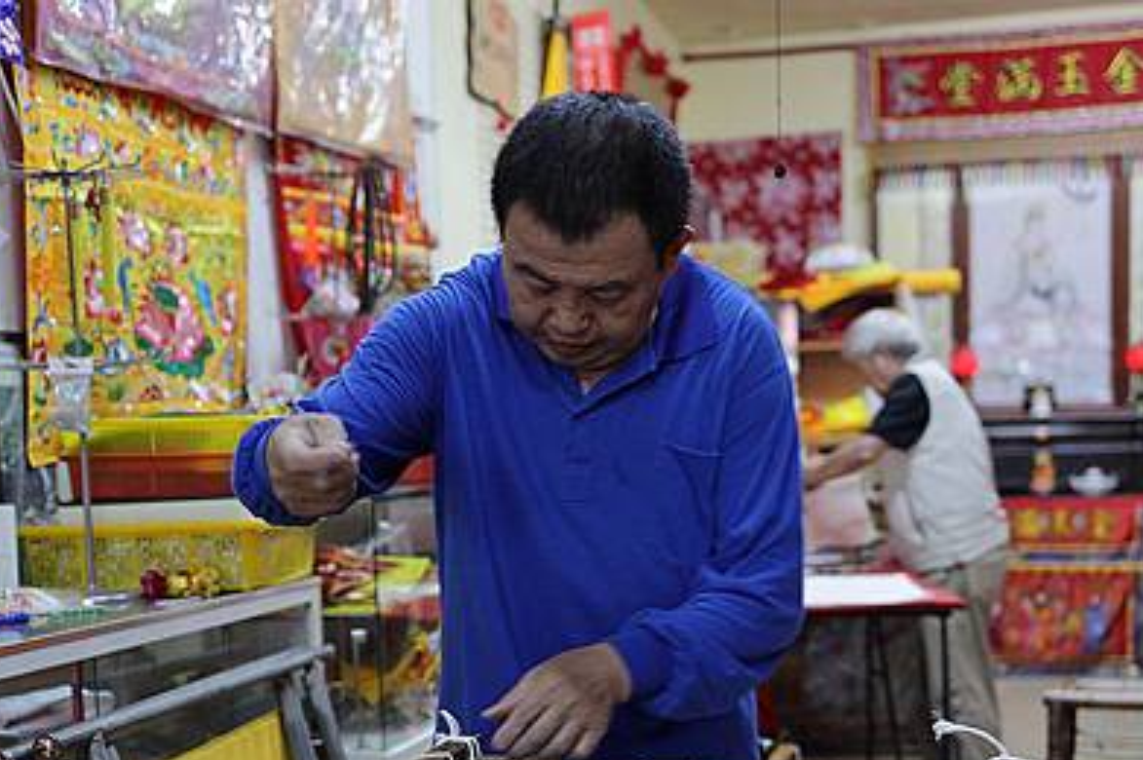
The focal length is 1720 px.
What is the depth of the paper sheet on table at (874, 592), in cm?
518.8
